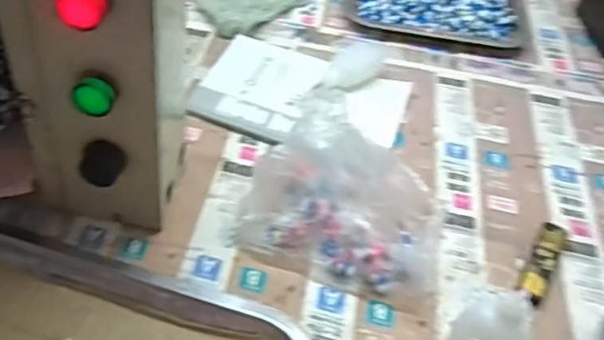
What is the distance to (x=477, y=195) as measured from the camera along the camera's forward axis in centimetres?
54.7

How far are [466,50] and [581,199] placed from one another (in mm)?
221

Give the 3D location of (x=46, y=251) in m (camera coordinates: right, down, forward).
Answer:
(-0.200, 0.063, 0.443)

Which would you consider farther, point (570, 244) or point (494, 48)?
point (494, 48)

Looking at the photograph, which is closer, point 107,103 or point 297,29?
point 107,103

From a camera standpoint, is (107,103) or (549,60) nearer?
(107,103)

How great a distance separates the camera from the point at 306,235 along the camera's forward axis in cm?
47.1

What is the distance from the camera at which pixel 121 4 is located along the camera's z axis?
31.8 cm

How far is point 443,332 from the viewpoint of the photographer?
1.486 feet

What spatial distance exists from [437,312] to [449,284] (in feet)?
0.086

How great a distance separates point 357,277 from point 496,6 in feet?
1.392

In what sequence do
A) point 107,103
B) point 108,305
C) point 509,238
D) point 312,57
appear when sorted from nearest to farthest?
point 107,103, point 108,305, point 509,238, point 312,57

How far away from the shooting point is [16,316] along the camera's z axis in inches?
15.74

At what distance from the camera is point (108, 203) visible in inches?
17.36

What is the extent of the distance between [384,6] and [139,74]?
42.8cm

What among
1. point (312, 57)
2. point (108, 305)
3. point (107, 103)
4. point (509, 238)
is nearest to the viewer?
point (107, 103)

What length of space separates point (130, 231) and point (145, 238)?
0.53 inches

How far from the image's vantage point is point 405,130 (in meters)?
0.589

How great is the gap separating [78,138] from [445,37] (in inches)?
17.62

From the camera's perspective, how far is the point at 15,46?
0.348m

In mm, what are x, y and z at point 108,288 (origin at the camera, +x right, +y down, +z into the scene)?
(-147, 89, 439)

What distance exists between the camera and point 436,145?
0.582 meters

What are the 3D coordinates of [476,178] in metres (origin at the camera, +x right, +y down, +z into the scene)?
(0.152, 0.005, 0.560)
